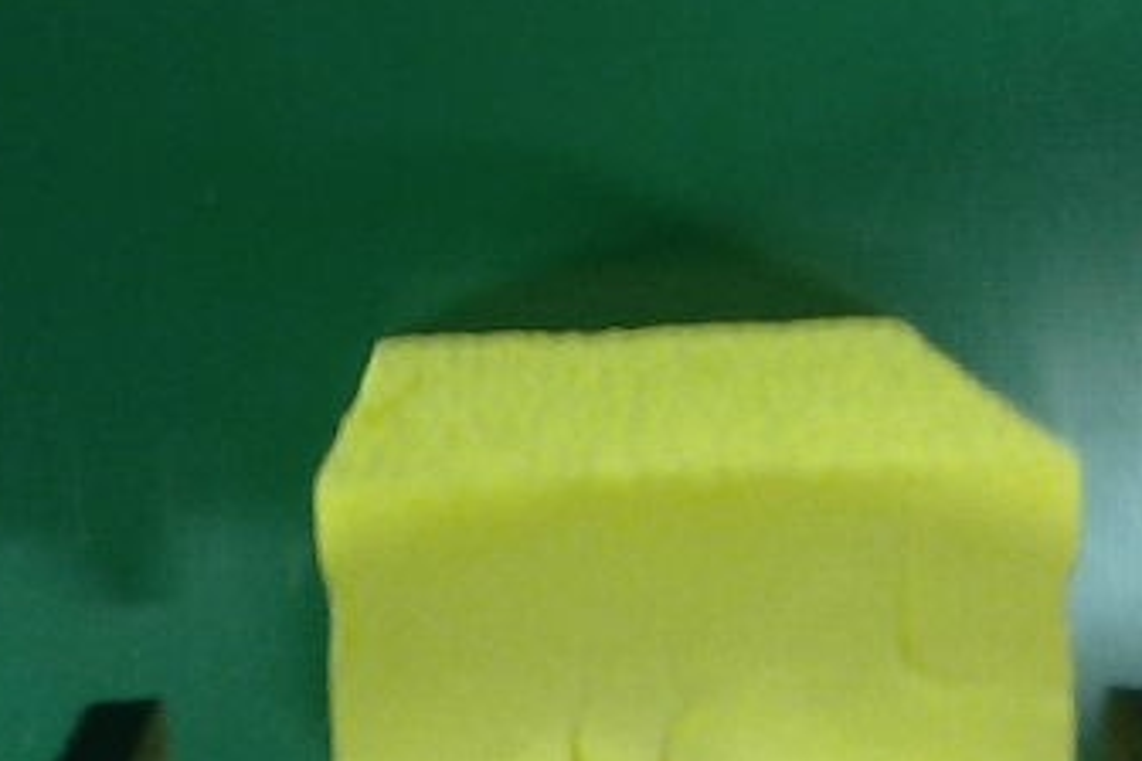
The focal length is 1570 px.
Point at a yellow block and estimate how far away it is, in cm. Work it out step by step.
Location: (695, 681)
Opposite edges: (330, 661), (1070, 650)
Span in the image = sqrt((1070 - 330)^2 + (661 - 650)^2) = 740 px
Real span: about 6.3 cm
Distance from the camera = focal length * real span / span in the image = 1570 * 6.3 / 740 = 13.4 cm
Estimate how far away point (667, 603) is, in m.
0.133
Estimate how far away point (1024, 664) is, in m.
0.133
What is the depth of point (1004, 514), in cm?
13.3
